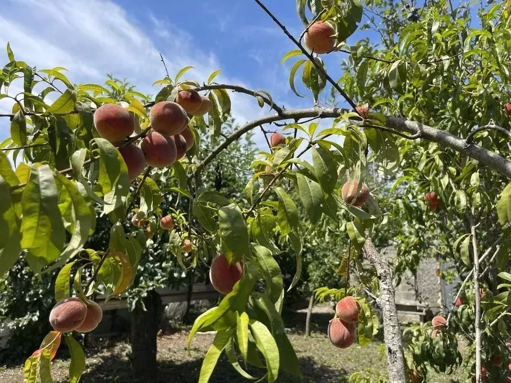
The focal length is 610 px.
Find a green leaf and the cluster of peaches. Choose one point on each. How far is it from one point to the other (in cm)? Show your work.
Green leaf: at (42, 218), depth ~ 71.1 cm
Cluster of peaches: at (159, 134), depth ~ 95.8 cm
Offset in the image plane ~ 15.6 cm
Depth offset = 95.8 - 71.1 = 24.7 cm
Straight-line distance = sqrt(offset in the image plane**2 + depth offset**2) = sqrt(15.6**2 + 24.7**2) = 29.2 cm
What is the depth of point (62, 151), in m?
0.945
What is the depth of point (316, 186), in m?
0.888
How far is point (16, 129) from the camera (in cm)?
98.5
